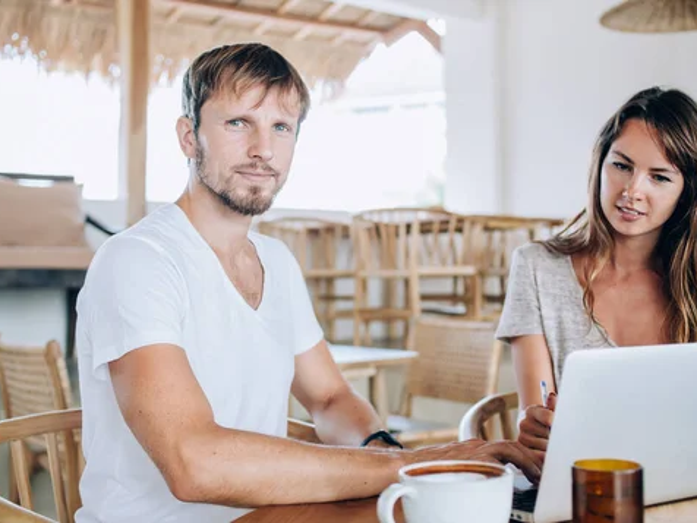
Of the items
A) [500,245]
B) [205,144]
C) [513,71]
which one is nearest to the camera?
[205,144]

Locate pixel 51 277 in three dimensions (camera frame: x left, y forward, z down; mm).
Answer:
(1574, 4574, 86)

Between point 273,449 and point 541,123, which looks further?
point 541,123

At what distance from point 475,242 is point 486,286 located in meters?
1.92

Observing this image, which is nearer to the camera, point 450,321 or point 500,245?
point 450,321

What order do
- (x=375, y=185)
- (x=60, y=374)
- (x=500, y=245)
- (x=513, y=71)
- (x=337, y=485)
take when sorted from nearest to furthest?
1. (x=337, y=485)
2. (x=60, y=374)
3. (x=500, y=245)
4. (x=513, y=71)
5. (x=375, y=185)

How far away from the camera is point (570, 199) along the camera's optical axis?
6.66 m

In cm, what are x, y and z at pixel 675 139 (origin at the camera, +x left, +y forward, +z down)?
(-61, 160, -23)

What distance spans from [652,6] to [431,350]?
1652mm

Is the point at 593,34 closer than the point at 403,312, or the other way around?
the point at 403,312

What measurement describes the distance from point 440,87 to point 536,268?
9767mm

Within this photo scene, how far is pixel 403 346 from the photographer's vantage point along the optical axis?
19.1 ft

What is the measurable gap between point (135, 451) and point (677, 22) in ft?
9.92

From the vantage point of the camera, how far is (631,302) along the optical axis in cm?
166

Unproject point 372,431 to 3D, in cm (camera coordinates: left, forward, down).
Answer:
(-4, 135, 27)

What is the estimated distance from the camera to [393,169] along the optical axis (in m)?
11.1

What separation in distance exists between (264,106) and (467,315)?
421 cm

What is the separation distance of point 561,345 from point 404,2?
18.4 feet

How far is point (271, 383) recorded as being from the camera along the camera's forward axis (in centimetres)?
129

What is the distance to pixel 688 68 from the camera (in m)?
5.79

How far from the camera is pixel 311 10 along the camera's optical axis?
7.57 metres

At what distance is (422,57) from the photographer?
11466 mm

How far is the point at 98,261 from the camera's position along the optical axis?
3.76 feet
